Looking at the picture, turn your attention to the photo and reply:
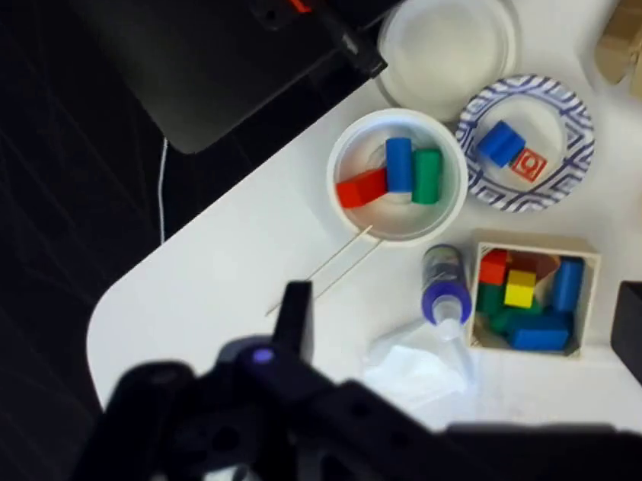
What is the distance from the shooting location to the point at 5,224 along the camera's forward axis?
1.710 m

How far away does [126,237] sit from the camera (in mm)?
1647

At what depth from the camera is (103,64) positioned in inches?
58.82

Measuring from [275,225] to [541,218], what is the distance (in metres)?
0.328

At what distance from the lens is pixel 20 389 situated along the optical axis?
1895mm

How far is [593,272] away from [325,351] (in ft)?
1.153

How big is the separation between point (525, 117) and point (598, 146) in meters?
0.091

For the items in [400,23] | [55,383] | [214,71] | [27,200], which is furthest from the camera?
[55,383]

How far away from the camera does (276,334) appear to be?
130mm

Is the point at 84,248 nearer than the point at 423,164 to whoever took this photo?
No

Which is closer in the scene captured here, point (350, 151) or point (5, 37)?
point (350, 151)

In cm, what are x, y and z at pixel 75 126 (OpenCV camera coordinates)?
(-66.3, -31.0, 156.6)

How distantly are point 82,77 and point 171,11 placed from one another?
1117 mm

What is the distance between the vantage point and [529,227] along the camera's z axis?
662 millimetres

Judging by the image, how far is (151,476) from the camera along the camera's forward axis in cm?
8.5

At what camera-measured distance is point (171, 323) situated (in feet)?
2.566

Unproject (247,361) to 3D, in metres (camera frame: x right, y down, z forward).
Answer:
(-0.015, 0.024, 0.114)

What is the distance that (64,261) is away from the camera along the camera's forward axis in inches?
67.39

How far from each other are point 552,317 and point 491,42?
326 millimetres

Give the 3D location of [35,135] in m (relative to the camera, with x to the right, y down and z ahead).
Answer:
(-0.785, -0.290, 1.598)

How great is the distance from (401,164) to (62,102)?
4.058ft

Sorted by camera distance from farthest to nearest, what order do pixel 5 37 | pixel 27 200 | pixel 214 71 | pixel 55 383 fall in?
pixel 55 383, pixel 27 200, pixel 5 37, pixel 214 71

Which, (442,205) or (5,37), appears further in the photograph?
(5,37)
